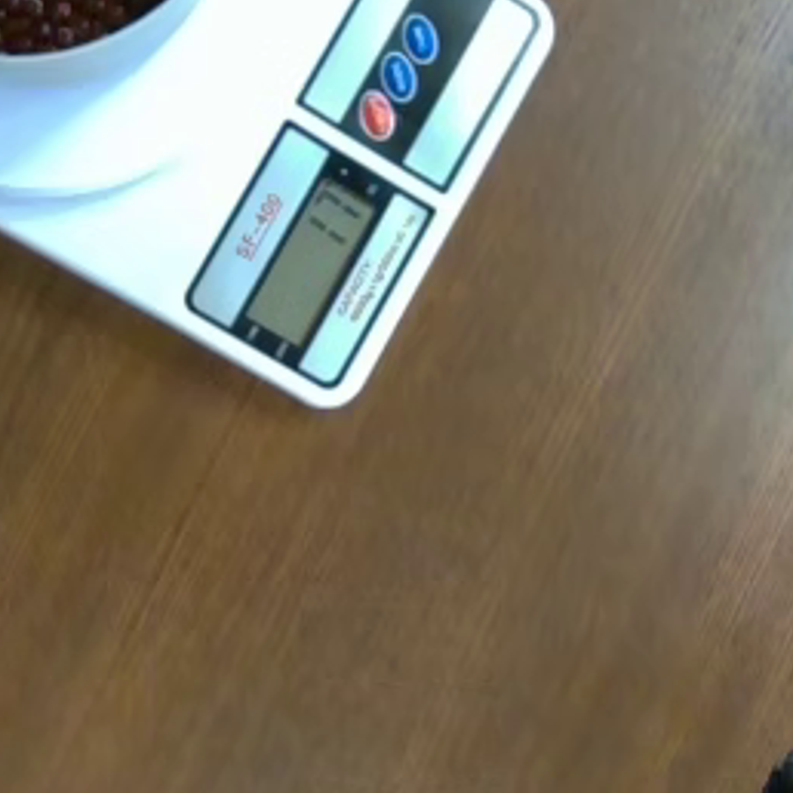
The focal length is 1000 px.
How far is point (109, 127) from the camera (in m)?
0.298
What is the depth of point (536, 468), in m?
0.332
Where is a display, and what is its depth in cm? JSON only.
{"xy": [327, 235], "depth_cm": 31.6}
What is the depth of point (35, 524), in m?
0.329
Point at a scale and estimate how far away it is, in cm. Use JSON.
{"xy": [238, 179], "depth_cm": 31.2}
